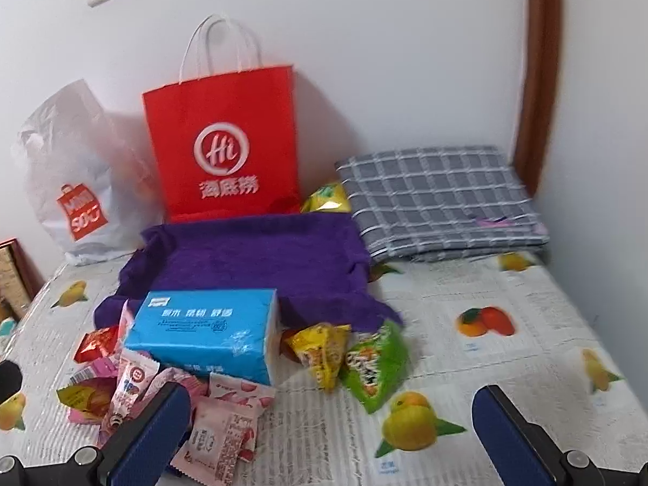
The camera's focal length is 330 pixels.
Of the two ends of the x-interval covering the pink packet seen at x=206, y=458 and the yellow packet seen at x=320, y=346, which, right or left, is set by the pink packet seen at x=206, y=458?
Left

If a robot misplaced the pink packet seen at x=206, y=458 onto the green snack packet seen at x=374, y=368's location, which direction in the image fixes it, right or left?
Left

Would placing the green snack packet seen at x=374, y=368 require less free space than placing the grey checked cloth seen at x=428, y=204?
Yes

